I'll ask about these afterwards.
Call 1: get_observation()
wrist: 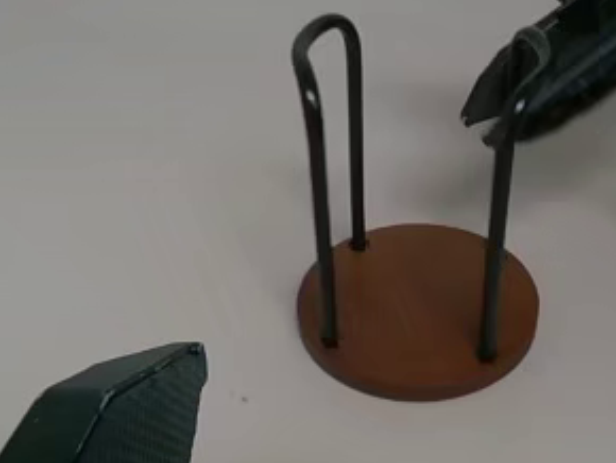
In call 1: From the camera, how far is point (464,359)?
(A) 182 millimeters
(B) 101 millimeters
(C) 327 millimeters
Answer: (C) 327 millimeters
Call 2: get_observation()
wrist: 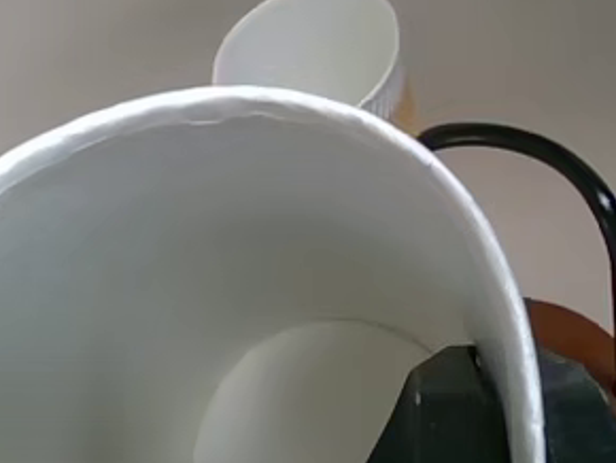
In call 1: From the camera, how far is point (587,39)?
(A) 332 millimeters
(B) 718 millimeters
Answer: (A) 332 millimeters
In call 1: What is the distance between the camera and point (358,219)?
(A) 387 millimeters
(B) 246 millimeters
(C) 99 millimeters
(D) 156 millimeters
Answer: (A) 387 millimeters
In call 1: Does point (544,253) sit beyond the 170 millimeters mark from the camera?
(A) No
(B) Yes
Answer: (B) Yes
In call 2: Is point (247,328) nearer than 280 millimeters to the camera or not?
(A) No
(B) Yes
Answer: (B) Yes
